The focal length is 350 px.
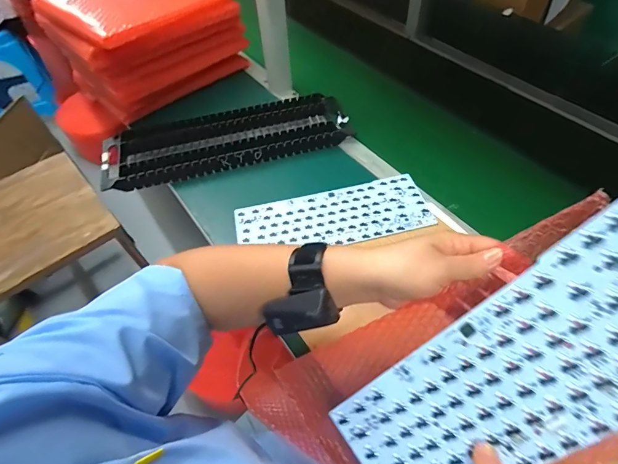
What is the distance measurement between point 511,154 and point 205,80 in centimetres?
71.8

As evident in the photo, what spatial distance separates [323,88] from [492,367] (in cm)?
64.1

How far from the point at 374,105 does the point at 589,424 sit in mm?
646

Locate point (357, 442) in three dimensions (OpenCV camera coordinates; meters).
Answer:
(0.048, 0.205, 0.341)

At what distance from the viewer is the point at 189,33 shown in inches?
27.69

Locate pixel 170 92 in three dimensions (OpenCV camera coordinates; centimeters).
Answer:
(-29.5, -30.0, 77.6)

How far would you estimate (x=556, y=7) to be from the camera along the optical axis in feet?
4.345

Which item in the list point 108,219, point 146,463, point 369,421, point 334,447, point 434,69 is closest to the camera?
point 146,463

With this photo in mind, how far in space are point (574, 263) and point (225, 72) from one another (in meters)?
0.814

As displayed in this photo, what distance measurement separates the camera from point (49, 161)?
1.164 m

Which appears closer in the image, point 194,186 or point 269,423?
point 269,423

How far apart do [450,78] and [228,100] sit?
1.738ft

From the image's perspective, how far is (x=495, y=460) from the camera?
0.887 feet

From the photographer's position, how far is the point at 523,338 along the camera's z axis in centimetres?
26.7

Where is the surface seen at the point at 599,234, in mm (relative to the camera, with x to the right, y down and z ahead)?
(208, 2, 240)

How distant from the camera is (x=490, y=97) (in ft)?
2.523

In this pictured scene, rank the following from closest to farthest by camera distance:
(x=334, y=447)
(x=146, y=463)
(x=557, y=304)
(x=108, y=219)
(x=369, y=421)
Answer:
(x=146, y=463) → (x=557, y=304) → (x=369, y=421) → (x=334, y=447) → (x=108, y=219)

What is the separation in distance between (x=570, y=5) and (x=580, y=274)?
1739 mm

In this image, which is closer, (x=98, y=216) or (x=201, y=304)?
(x=201, y=304)

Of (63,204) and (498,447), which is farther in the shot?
(63,204)

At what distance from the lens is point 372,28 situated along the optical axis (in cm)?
69.8

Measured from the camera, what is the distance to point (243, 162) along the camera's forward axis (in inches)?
25.92

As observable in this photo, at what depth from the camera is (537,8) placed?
126.3cm
